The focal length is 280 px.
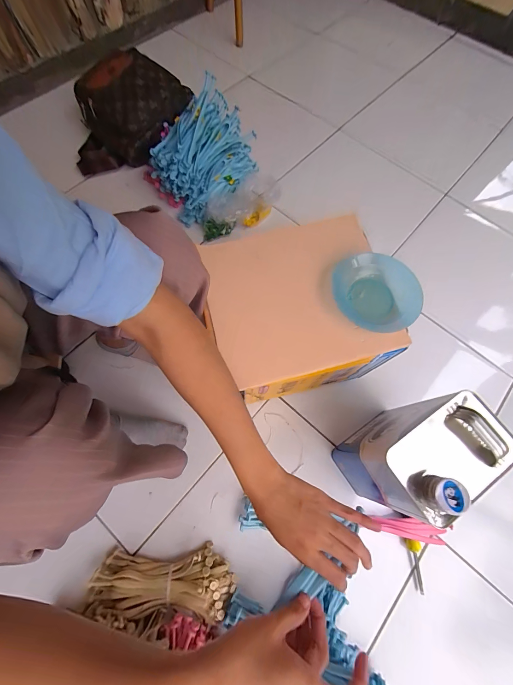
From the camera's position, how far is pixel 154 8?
93.6 cm

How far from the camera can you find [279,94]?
35.67 inches

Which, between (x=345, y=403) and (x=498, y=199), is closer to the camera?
(x=345, y=403)

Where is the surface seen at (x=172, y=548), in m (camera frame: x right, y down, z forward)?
(-0.150, 0.369, 0.510)

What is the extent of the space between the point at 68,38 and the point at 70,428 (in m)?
1.240

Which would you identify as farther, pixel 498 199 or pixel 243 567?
pixel 498 199

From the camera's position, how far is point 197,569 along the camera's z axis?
1.571 feet

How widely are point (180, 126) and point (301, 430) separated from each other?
0.718 metres

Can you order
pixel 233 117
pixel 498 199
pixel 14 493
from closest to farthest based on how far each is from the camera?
pixel 14 493 < pixel 233 117 < pixel 498 199

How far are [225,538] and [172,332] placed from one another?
448 mm

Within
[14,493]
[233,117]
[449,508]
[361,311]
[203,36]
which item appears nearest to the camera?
[14,493]

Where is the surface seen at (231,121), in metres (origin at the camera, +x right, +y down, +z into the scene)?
(-0.060, -0.525, 0.678)

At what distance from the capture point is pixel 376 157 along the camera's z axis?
85.0cm

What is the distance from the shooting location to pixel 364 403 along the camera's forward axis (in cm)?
63.1

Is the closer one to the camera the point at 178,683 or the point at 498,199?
the point at 178,683

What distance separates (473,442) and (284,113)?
1071mm

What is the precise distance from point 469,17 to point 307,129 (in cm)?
70.6

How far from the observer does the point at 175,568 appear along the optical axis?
0.485 m

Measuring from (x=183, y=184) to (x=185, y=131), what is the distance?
0.105 m

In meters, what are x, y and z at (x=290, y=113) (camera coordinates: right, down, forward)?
(0.112, -0.749, 0.931)

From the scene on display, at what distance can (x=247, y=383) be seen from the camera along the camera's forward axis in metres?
0.408

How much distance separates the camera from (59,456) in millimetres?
205

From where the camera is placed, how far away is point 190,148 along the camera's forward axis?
2.158 ft
